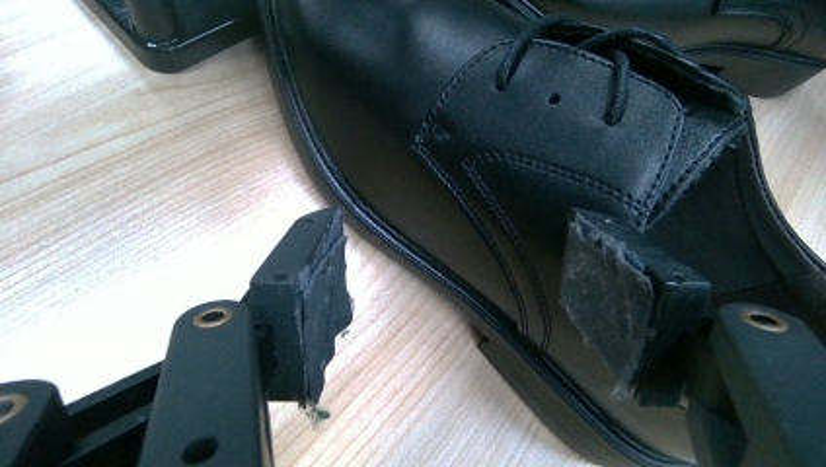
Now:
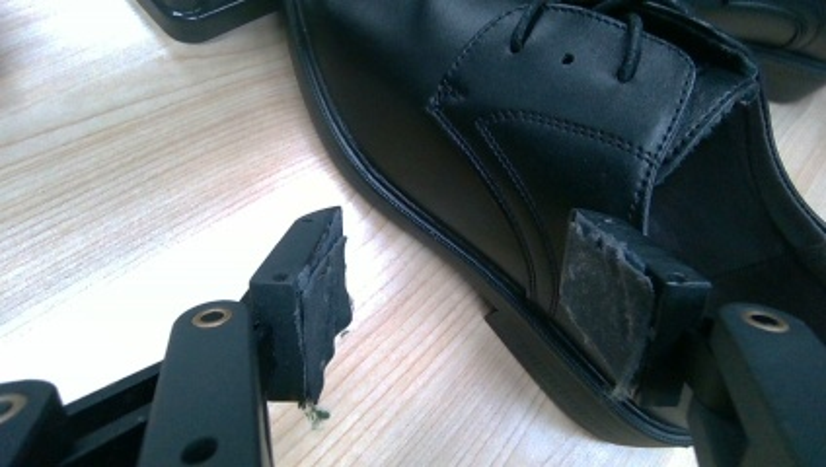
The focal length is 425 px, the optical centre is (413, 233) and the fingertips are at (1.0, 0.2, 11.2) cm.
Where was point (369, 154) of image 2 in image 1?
[355, 187]
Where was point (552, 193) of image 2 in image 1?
[541, 237]
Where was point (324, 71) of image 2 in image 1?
[306, 99]
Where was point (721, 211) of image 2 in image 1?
[711, 238]
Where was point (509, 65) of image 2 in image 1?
[495, 103]
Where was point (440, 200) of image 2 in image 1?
[428, 234]
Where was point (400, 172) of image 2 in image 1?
[387, 205]
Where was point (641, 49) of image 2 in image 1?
[629, 90]
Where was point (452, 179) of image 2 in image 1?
[440, 216]
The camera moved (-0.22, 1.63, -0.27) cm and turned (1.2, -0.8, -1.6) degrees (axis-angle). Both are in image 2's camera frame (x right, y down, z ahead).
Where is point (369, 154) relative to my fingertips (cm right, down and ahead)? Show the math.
In image 1: (355, 187)
Lens distortion: small
Without the rotation = (355, 187) rotated by (-1.2, 0.8, 1.6) degrees = (362, 195)
Parallax in y = 195 - 154 = 41 px
Pixels from centre = 195 - 233 = -38 px
Depth = (focal length * move down - pixels from centre * move ahead) / parallax = (425 * 1.63 - (-38) * (-0.27)) / 41 = (692.75 - 10.26) / 41 = 682.49 / 41 = 16.6 cm
Right of the camera = (x - centre x) * depth / focal length = (369 - 413) * 16.6 / 425 = -1.7 cm
Down from the camera = (y - centre y) * depth / focal length = (154 - 233) * 16.6 / 425 = -3.1 cm
From the fingertips = (right, down, depth) - fingertips = (-1.7, -3.1, 16.6) - (1.0, 0.2, 11.2) = (-2.7, -3.3, 5.4) cm
Between the fingers? no
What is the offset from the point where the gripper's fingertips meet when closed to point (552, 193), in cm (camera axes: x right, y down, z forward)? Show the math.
In image 1: (541, 237)
Lens distortion: small
Without the rotation = (541, 237) rotated by (-1.2, 0.8, 1.6) degrees = (547, 250)
Parallax in y = 250 - 193 = 57 px
Pixels from centre = 250 - 233 = 17 px
Depth = (focal length * move down - pixels from centre * move ahead) / parallax = (425 * 1.63 - 17 * (-0.27)) / 57 = (692.75 - (-4.59)) / 57 = 697.34 / 57 = 12.2 cm
Right of the camera = (x - centre x) * depth / focal length = (552 - 413) * 12.2 / 425 = 4.0 cm
Down from the camera = (y - centre y) * depth / focal length = (193 - 233) * 12.2 / 425 = -1.1 cm
From the fingertips = (right, down, depth) - fingertips = (4.0, -1.1, 12.2) - (1.0, 0.2, 11.2) = (3.0, -1.3, 1.0) cm
Between the fingers? maybe
